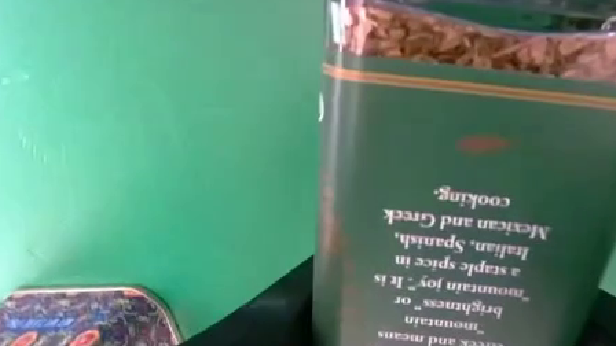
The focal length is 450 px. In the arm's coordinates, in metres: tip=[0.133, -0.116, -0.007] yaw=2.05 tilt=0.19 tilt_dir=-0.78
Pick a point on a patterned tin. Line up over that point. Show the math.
Patterned tin: at (66, 321)
Going straight down, the gripper lands at: (412, 276)
Offset right in the image ≈ -0.103 m
Offset up in the image ≈ -0.025 m
Image right, in the arm's axes = (cos(yaw), sin(yaw)) = (cos(2.05), sin(2.05)) = (-0.461, 0.887)
Image up, in the arm's axes = (-sin(yaw), cos(yaw)) = (-0.887, -0.461)
Move = offset right * image right + offset up * image up = -0.103 * (-0.461, 0.887) + (-0.025) * (-0.887, -0.461) = (0.070, -0.080) m
Goal = tip + move = (0.133, -0.116) + (0.070, -0.080) = (0.203, -0.196) m
Length of the move = sqrt(0.070^2 + (-0.080)^2) = 0.106 m
Lined up to begin with (within 0.02 m)? 0.106 >= 0.02, so no
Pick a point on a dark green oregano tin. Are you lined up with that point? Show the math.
Dark green oregano tin: at (477, 224)
Going straight down, the gripper lands at: (412, 276)
Offset right in the image ≈ 0.011 m
Offset up in the image ≈ 0.034 m
Image right, in the arm's axes = (cos(yaw), sin(yaw)) = (cos(2.05), sin(2.05)) = (-0.461, 0.887)
Image up, in the arm's axes = (-sin(yaw), cos(yaw)) = (-0.887, -0.461)
Move = offset right * image right + offset up * image up = 0.011 * (-0.461, 0.887) + 0.034 * (-0.887, -0.461) = (-0.035, -0.006) m
Goal = tip + move = (0.133, -0.116) + (-0.035, -0.006) = (0.098, -0.122) m
Length of the move = sqrt((-0.035)^2 + (-0.006)^2) = 0.036 m
Lined up (within 0.02 m)? 0.036 >= 0.02, so no
